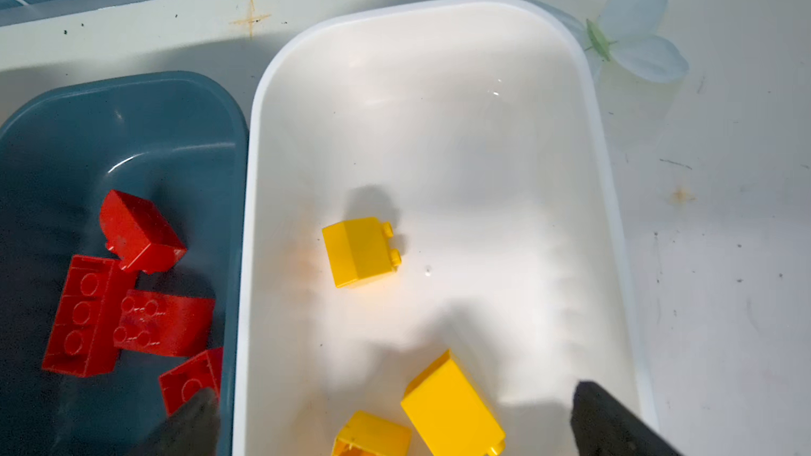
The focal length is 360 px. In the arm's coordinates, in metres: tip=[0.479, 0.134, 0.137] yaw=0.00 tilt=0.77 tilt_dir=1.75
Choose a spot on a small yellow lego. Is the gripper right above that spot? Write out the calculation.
Small yellow lego: at (455, 424)
Where the gripper would land: (423, 351)
Offset right in the picture ≈ 0.016 m
Offset up in the picture ≈ -0.026 m
Picture right, in the arm's axes = (cos(yaw), sin(yaw)) = (cos(0.00), sin(0.00)) = (1.000, 0.000)
Picture up, in the arm's axes = (-sin(yaw), cos(yaw)) = (0.000, 1.000)
Move = offset right × picture right + offset up × picture up = 0.016 × (1.000, 0.000) + (-0.026) × (0.000, 1.000) = (0.016, -0.026) m
New position = tip + move = (0.479, 0.134) + (0.016, -0.026) = (0.495, 0.108) m
Distance to move = √(0.016² + (-0.026)²) = 0.031 m
Lined up (within 0.02 m)? 0.031 ≥ 0.02, so no
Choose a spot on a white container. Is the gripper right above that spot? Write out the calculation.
White container: at (427, 117)
Where the gripper would land: (423, 351)
Offset right in the picture ≈ 0.008 m
Offset up in the picture ≈ 0.135 m
Picture right, in the arm's axes = (cos(yaw), sin(yaw)) = (cos(0.00), sin(0.00)) = (1.000, 0.000)
Picture up, in the arm's axes = (-sin(yaw), cos(yaw)) = (0.000, 1.000)
Move = offset right × picture right + offset up × picture up = 0.008 × (1.000, 0.000) + 0.135 × (0.000, 1.000) = (0.008, 0.135) m
New position = tip + move = (0.479, 0.134) + (0.008, 0.135) = (0.487, 0.269) m
Distance to move = √(0.008² + 0.135²) = 0.135 m
Lined up (within 0.02 m)? 0.135 ≥ 0.02, so no
